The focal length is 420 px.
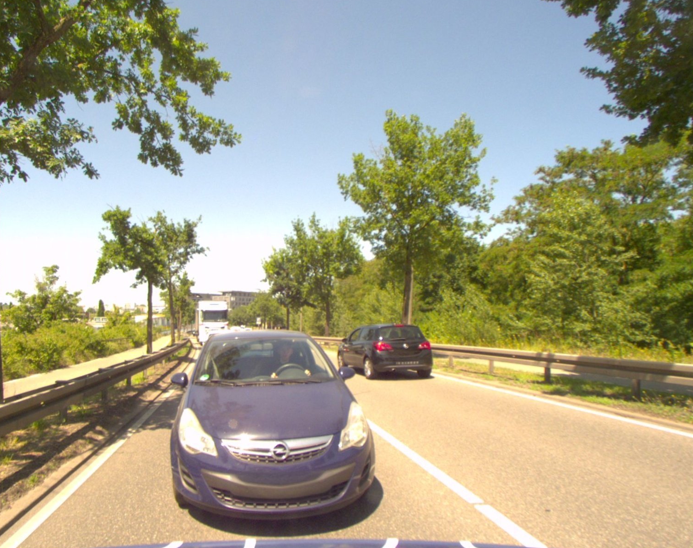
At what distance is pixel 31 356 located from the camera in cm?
1095

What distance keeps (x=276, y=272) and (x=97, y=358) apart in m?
24.5

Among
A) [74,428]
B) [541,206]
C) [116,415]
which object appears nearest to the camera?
[74,428]

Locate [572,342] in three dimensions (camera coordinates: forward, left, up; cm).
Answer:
(2082, -940, -313)

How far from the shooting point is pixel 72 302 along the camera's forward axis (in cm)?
2100

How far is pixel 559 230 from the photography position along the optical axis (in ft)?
69.6

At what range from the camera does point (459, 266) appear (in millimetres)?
43996

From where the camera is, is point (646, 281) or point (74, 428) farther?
point (646, 281)

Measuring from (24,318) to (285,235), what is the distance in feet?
55.6

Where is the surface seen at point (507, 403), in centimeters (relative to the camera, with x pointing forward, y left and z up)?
(885, -298, -256)

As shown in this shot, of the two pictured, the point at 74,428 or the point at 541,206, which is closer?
the point at 74,428

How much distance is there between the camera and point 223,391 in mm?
4835

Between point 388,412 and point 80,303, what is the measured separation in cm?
1945

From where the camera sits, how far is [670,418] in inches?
279

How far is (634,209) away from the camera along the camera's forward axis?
24788 mm

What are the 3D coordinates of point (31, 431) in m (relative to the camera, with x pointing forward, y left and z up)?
(3.75, 3.43, -1.67)

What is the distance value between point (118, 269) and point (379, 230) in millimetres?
10228

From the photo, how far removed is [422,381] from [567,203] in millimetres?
13068

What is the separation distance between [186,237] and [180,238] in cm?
43

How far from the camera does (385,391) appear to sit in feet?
33.2

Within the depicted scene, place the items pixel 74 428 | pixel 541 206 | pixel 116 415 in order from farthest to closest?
pixel 541 206, pixel 116 415, pixel 74 428

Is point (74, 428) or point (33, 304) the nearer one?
point (74, 428)

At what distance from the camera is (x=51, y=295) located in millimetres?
18946
